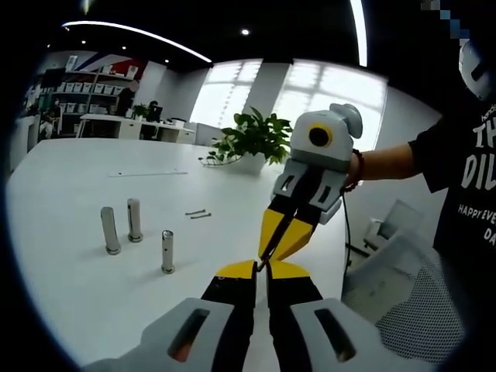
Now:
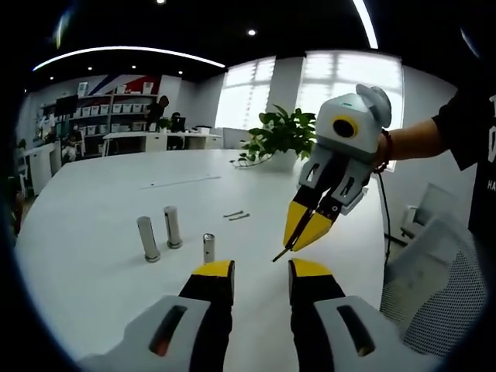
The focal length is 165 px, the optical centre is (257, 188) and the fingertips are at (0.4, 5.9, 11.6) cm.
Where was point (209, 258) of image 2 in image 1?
[168, 255]
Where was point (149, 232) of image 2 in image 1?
[112, 224]
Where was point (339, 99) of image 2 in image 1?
[318, 112]
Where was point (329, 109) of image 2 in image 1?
[308, 120]
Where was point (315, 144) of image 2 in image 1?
[290, 156]
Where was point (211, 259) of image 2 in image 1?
[171, 256]
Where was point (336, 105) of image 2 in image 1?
[315, 116]
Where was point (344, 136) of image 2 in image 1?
[320, 145]
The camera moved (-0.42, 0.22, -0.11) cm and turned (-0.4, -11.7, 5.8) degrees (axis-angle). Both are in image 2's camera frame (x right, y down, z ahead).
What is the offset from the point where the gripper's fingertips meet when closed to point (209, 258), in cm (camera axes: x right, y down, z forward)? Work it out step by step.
Same point in image 1: (168, 255)
Lens distortion: too large to triangulate
Depth: about 18.0 cm
Right of the camera: about -5.8 cm
Down from the camera: about 8.4 cm
Offset = (right, down, depth) - fingertips = (-5.8, 8.4, 18.0) - (0.4, 5.9, 11.6) = (-6.2, 2.5, 6.4) cm
Between the fingers? no
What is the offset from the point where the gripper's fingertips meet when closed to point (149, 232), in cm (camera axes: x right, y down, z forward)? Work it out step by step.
Same point in image 1: (112, 224)
Lens distortion: too large to triangulate
Depth: about 17.2 cm
Right of the camera: about -13.8 cm
Down from the camera: about 5.7 cm
Offset = (right, down, depth) - fingertips = (-13.8, 5.7, 17.2) - (0.4, 5.9, 11.6) = (-14.2, -0.2, 5.6) cm
Between the fingers? no
